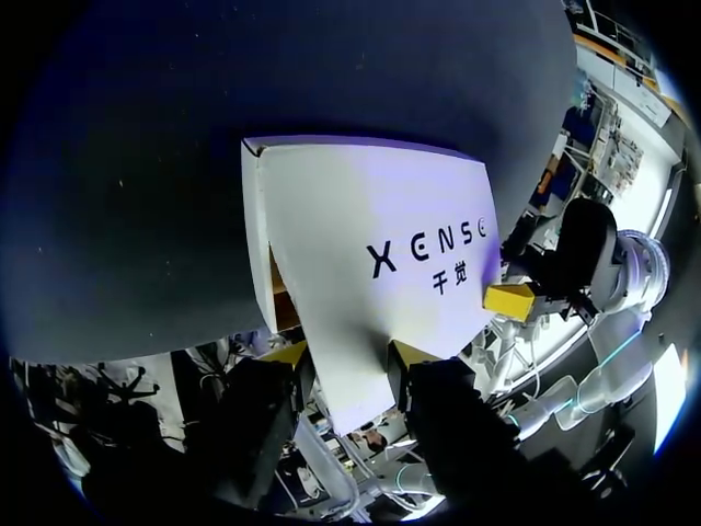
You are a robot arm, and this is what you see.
Of the spot at x=412, y=191 and the white lid located at x=351, y=209, the one in front from the camera's view is the white lid located at x=351, y=209.
Measured from the camera, the spot at x=502, y=350 is 43.6 inches away.
In this image, the depth of the spot at x=317, y=216 is roughly 3.6 inches.
The spot at x=456, y=135 appears at a camera distance of 7.5 inches.
The distance separating the spot at x=412, y=191 and the white lid located at x=351, y=209 is roughly 1.7 inches.
The camera is separated from the spot at x=440, y=287 by 5.3 inches.
